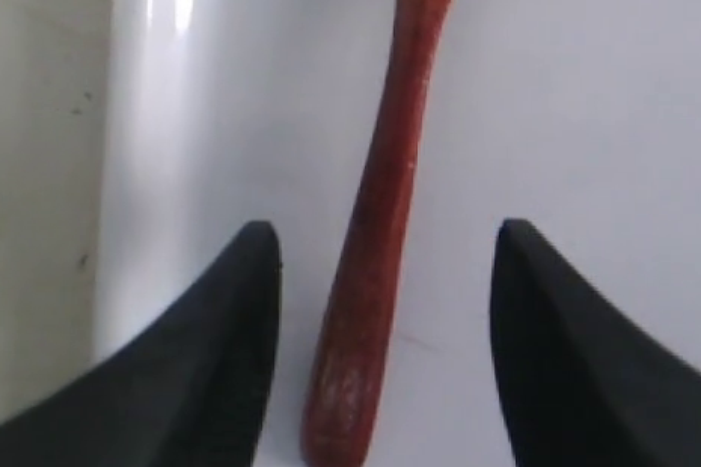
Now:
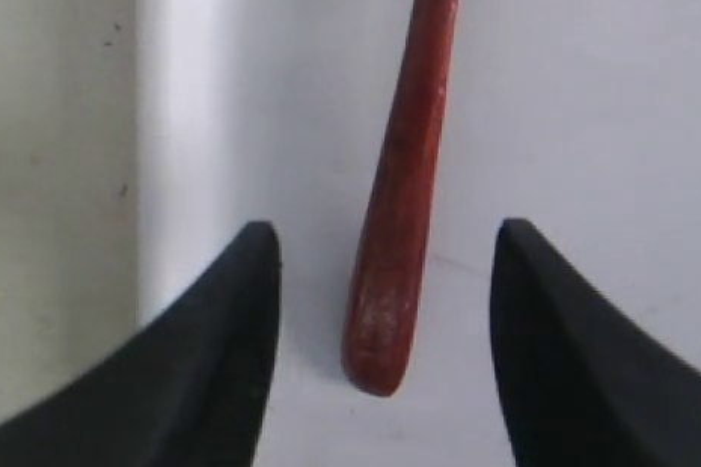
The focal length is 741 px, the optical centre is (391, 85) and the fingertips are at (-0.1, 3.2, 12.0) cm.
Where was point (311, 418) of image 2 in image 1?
out of view
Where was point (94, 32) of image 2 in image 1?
[63, 95]
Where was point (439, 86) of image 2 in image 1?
[409, 160]
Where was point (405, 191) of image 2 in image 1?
[372, 268]
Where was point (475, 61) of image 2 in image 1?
[446, 137]
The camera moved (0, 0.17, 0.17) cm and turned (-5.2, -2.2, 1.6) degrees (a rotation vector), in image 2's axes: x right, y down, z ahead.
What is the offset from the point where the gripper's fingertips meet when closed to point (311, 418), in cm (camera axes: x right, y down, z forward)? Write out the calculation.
Match in image 1: out of view, so can't triangulate
Depth by eye ≈ 17.4 cm
Right of the camera = (x - centre x) × depth / focal length = (311 - 391) × 17.4 / 741 = -1.9 cm
Down from the camera = (y - centre y) × depth / focal length = (418 - 85) × 17.4 / 741 = 7.8 cm
Offset = (right, down, depth) - fingertips = (-1.9, 7.8, 17.4) - (-0.1, 3.2, 12.0) = (-1.8, 4.6, 5.4) cm
Between the fingers? no
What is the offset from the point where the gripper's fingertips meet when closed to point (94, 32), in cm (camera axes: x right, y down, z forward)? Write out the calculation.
Match in image 1: (63, 95)
Lens distortion: small
With the camera's turn undone = (63, 95) rotated by (5.2, 2.2, -1.6) degrees = (95, 37)
Shift in y = 37 - 32 = 5 px, too small to triangulate
Depth by eye ≈ 16.0 cm
Right of the camera = (x - centre x) × depth / focal length = (94 - 391) × 16.0 / 741 = -6.4 cm
Down from the camera = (y - centre y) × depth / focal length = (32 - 85) × 16.0 / 741 = -1.1 cm
Offset = (right, down, depth) - fingertips = (-6.4, -1.1, 16.0) - (-0.1, 3.2, 12.0) = (-6.3, -4.3, 4.0) cm
Between the fingers? no
